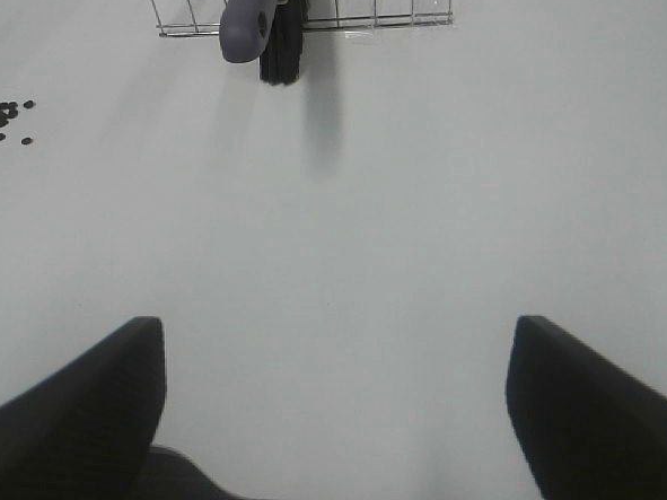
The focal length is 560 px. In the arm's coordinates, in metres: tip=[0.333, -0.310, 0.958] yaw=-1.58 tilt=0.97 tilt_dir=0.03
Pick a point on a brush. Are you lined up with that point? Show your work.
Brush: pixel (262, 14)
Where the gripper would land, going straight down: below the picture
Gap right in the picture ≈ -0.048 m
Gap up in the picture ≈ 0.267 m
Picture right, in the arm's axes = (cos(yaw), sin(yaw)) = (cos(-1.58), sin(-1.58)) = (-0.009, -1.000)
Picture up, in the arm's axes = (-sin(yaw), cos(yaw)) = (1.000, -0.009)
Move = gap right × picture right + gap up × picture up = -0.048 × (-0.009, -1.000) + 0.267 × (1.000, -0.009) = (0.267, 0.046) m
New position = tip + move = (0.333, -0.310) + (0.267, 0.046) = (0.600, -0.264) m
Distance to move = √(0.267² + 0.046²) = 0.271 m
Lined up (within 0.02 m)? 0.271 ≥ 0.02, so no
